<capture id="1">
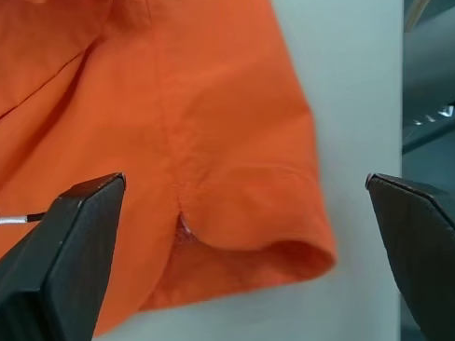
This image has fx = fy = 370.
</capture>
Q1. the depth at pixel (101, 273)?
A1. 8.3 cm

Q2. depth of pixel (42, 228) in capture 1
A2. 6.7 cm

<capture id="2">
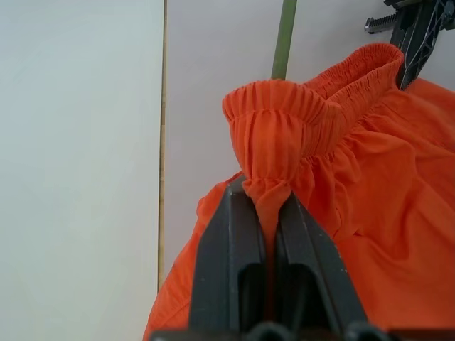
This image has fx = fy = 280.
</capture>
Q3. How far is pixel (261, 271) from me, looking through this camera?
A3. 6.2 cm

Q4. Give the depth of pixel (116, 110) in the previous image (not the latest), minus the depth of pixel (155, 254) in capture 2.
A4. -15.9 cm

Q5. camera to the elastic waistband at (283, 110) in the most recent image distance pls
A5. 7.3 cm

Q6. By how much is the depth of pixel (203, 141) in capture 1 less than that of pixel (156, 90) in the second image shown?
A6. 23.8 cm

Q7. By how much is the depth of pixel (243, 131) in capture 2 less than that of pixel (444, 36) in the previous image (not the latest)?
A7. 26.5 cm

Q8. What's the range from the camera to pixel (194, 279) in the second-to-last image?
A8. 12.7 cm

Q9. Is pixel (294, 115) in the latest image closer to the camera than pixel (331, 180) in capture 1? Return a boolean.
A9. true

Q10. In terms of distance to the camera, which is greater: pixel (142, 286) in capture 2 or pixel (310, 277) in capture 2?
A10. pixel (142, 286) in capture 2

